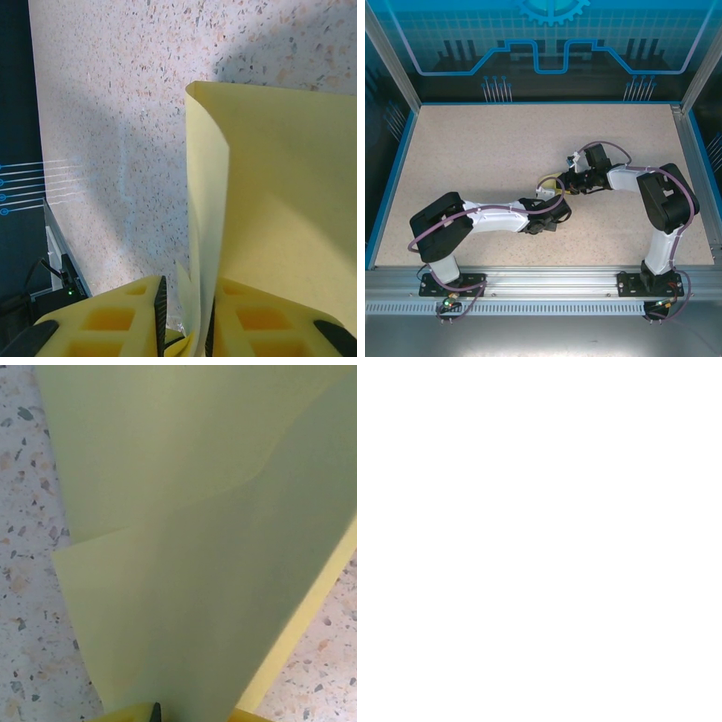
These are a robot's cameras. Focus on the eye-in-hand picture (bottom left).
The separation between the fingertips and the thin folded yellow paper sheet near (185, 598) measures 33 millimetres.
